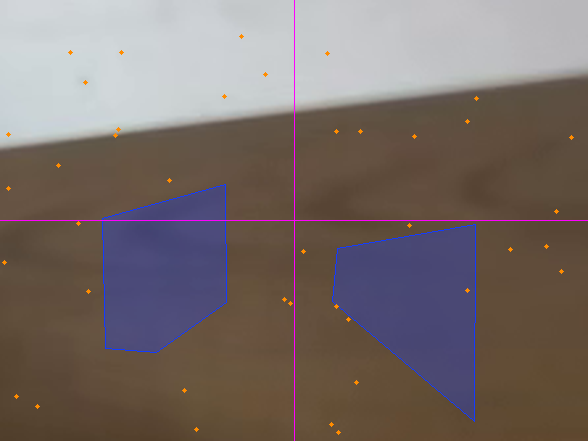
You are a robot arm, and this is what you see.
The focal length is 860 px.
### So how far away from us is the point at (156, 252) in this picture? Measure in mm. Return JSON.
{"result_mm": 507}

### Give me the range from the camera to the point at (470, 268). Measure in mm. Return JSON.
{"result_mm": 518}

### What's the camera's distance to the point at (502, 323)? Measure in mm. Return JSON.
{"result_mm": 489}

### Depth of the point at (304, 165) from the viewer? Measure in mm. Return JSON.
{"result_mm": 578}

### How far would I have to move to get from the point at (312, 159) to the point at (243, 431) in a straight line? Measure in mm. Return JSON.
{"result_mm": 217}

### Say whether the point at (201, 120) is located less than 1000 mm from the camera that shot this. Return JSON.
{"result": true}

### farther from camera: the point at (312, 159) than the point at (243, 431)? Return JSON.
{"result": true}

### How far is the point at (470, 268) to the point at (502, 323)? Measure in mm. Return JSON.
{"result_mm": 42}

